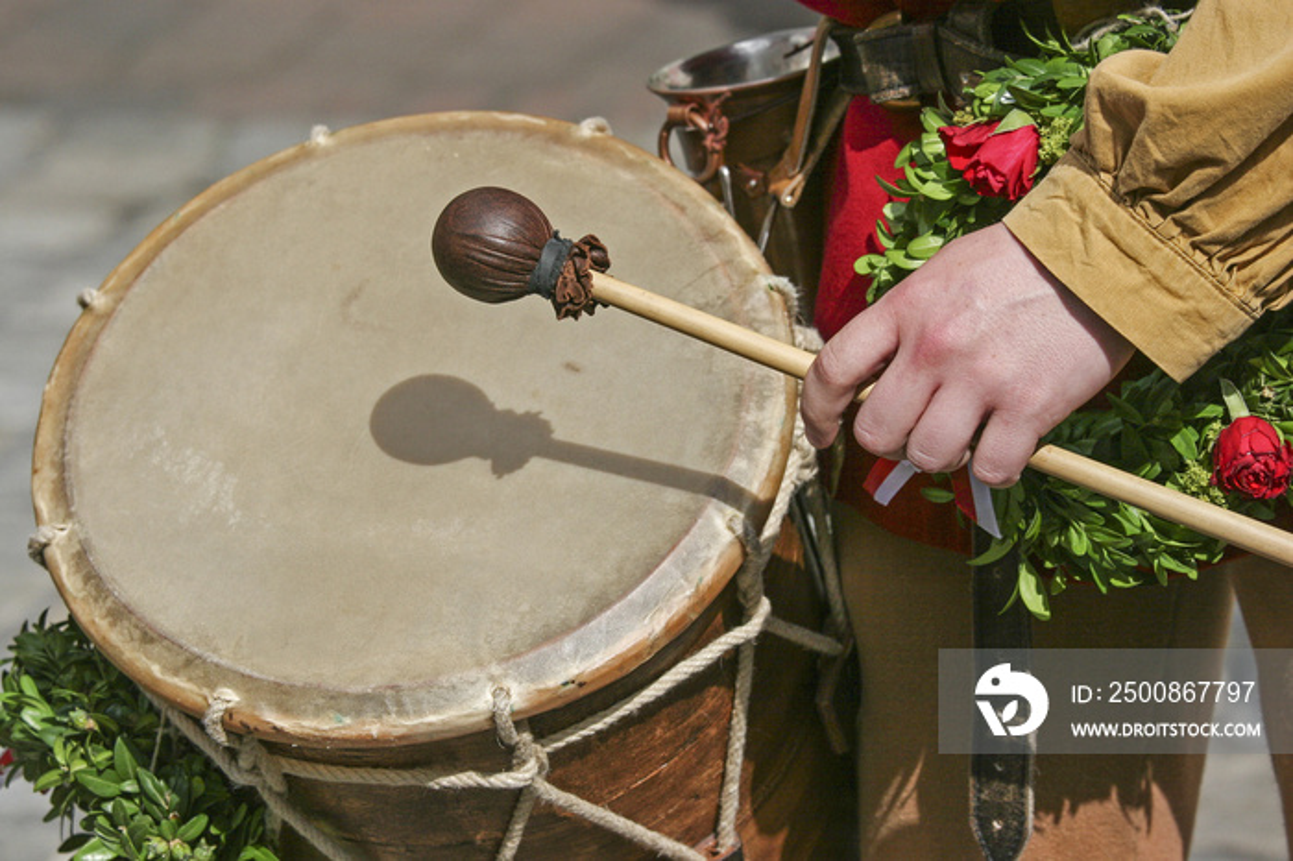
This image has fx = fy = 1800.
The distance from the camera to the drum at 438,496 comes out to 81 cm.
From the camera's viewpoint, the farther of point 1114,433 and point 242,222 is point 242,222.
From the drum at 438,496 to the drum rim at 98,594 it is 16 cm.
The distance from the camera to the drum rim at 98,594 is 80 cm.
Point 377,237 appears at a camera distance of 90 cm.
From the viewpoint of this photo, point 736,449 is 81 cm away.
